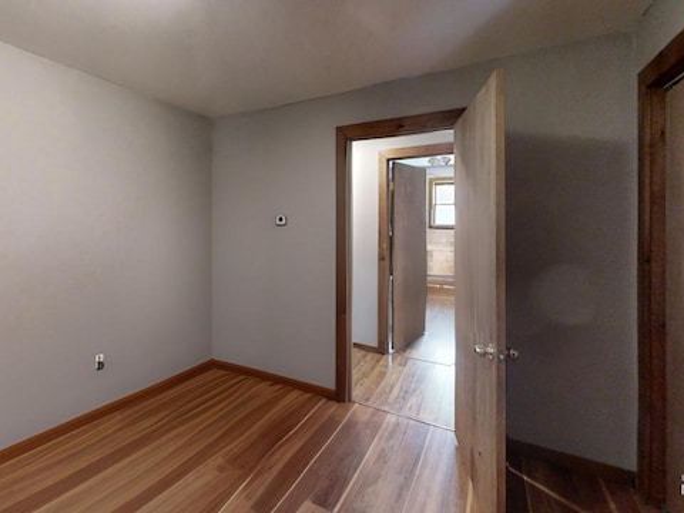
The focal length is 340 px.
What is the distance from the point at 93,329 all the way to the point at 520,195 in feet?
9.42

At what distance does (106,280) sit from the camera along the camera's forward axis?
7.41ft

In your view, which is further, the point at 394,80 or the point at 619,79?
the point at 394,80

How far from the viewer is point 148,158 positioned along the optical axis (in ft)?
8.26

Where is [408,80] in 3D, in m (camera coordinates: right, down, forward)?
(0.43, -1.19, 2.35)

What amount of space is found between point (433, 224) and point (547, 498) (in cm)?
633

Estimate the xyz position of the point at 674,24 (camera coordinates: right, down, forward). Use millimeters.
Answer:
(1334, -941, 1527)

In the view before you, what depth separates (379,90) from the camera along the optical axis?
2.44 m

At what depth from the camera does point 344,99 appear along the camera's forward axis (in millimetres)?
2556

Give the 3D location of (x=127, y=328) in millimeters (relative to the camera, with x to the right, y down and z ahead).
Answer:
(-1633, 545, 2403)

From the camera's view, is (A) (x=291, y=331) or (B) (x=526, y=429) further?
(A) (x=291, y=331)

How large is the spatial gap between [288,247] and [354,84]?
132cm

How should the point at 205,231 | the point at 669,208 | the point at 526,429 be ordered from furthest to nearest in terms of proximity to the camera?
the point at 205,231
the point at 526,429
the point at 669,208

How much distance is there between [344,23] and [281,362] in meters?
2.45

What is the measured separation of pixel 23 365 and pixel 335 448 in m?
1.93

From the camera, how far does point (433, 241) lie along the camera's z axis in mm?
7744

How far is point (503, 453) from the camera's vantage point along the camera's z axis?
1.38 metres

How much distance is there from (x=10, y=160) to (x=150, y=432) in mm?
1847

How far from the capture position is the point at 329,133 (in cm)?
262

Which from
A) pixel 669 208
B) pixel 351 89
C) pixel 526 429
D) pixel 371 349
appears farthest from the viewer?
pixel 371 349

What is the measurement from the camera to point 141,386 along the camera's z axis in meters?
2.52

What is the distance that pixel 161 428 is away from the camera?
7.05 feet

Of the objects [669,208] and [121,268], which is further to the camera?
[121,268]
